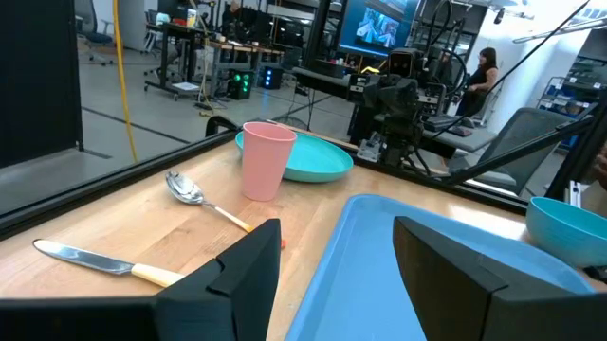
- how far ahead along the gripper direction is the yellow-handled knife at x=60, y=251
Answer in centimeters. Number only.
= 14.6
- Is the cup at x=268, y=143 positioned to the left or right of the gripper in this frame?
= left
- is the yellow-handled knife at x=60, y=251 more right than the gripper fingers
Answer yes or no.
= no
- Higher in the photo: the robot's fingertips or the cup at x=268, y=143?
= the cup at x=268, y=143
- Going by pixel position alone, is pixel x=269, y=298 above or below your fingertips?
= below
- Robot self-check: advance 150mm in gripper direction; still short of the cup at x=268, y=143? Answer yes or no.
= yes
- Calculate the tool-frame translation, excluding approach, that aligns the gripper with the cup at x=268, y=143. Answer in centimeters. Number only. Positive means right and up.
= -6.5, -5.5
